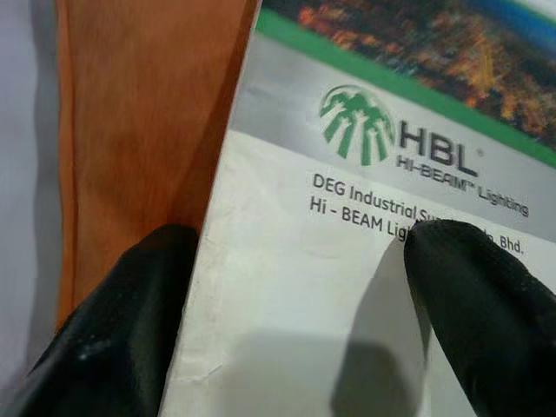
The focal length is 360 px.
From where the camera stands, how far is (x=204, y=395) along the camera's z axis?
7.4 centimetres

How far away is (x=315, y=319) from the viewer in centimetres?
9.0

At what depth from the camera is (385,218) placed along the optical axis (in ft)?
0.341

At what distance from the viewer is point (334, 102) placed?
0.109 meters

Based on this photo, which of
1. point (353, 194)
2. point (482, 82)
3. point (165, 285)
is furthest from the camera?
point (482, 82)

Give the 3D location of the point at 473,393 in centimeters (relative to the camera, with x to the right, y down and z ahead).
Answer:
(3.8, 3.7, 7.0)

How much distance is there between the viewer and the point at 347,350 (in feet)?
0.293

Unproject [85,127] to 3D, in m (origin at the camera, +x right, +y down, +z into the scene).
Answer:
(-0.068, -0.028, 0.122)

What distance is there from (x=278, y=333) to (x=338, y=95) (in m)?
0.073

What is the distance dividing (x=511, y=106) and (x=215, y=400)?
0.151 meters

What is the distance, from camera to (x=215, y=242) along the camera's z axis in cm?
8.4

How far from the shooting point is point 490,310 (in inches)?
2.56

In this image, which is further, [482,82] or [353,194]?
[482,82]

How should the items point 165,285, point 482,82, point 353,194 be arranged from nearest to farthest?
point 165,285 → point 353,194 → point 482,82

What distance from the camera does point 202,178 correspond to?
4.20 inches

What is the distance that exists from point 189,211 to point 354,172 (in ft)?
0.166

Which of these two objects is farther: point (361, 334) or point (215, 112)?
point (215, 112)

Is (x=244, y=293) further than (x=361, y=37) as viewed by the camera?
No

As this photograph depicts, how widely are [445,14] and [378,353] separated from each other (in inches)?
5.18

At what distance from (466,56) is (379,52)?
4.5cm

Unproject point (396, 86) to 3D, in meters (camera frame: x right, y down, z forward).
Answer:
(0.040, -0.042, 0.121)

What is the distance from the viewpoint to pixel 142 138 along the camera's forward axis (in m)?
0.109

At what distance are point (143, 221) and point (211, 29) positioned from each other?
68 mm
